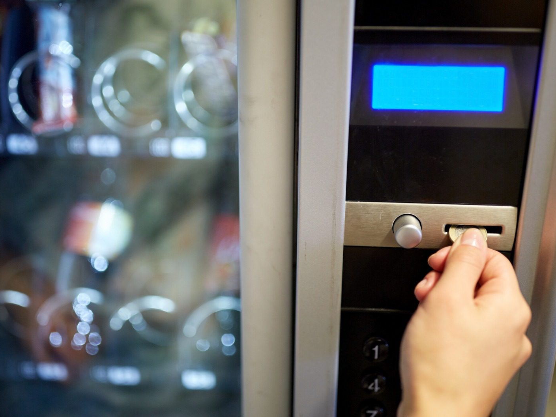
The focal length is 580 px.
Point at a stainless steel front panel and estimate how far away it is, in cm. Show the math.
Location: (431, 222)
Opposite edges: (345, 222), (516, 222)
Size in the image = 516 - 345 = 171 px
Physical size ~ 12.0 cm
Depth = focal length * physical size / size in the image = 580 * 12.0 / 171 = 40.7 cm
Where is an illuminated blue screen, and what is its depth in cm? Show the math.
Location: (438, 87)
Opposite edges: (373, 87), (503, 88)
Size in the image = sqrt((503 - 373)**2 + (88 - 87)**2) = 130 px
Physical size ~ 8.8 cm
Depth = focal length * physical size / size in the image = 580 * 8.8 / 130 = 39.3 cm
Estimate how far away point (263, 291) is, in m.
0.439
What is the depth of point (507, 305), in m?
0.363
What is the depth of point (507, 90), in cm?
38.4
